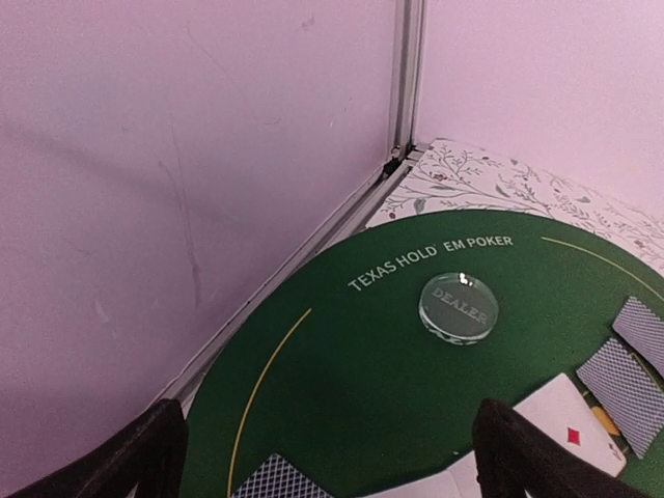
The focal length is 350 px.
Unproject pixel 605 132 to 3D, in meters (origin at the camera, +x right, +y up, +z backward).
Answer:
(0.342, 0.139, -0.331)

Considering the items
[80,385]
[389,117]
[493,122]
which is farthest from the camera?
[389,117]

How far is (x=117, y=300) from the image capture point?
193 millimetres

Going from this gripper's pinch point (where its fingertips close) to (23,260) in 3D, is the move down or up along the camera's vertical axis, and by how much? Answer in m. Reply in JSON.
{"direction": "up", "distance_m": 0.044}

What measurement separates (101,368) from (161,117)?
166 mm

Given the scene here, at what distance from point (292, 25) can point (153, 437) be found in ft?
0.90

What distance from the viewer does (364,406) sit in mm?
200

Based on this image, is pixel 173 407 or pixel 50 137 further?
pixel 50 137

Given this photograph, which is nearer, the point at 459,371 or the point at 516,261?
the point at 459,371

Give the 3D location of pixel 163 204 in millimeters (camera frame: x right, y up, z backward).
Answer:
(-104, 25, -204)

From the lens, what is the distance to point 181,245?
9.01 inches

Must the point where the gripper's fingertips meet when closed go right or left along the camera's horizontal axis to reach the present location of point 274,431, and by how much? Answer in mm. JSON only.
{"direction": "left", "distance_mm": 33}

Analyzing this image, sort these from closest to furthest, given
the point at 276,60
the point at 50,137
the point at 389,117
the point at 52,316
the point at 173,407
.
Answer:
1. the point at 173,407
2. the point at 50,137
3. the point at 52,316
4. the point at 276,60
5. the point at 389,117

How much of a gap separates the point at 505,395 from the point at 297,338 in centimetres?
14.7

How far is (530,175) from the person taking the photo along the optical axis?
397 mm

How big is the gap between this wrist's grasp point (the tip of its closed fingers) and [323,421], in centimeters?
11.3

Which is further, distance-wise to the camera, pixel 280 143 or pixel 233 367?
pixel 280 143

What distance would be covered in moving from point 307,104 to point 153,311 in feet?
0.69

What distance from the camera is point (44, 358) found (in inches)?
5.99

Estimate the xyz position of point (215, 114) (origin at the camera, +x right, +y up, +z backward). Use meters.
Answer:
(-0.075, 0.085, -0.213)

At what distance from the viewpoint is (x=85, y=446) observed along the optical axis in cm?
18.7

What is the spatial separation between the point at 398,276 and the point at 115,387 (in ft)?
0.76

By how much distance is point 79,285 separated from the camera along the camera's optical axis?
166mm

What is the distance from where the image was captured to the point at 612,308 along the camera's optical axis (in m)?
0.24

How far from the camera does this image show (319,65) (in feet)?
0.94

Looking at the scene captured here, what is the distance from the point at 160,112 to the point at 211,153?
0.170ft

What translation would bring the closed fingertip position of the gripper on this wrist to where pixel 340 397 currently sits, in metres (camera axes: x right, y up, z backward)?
(0.007, -0.043, -0.111)
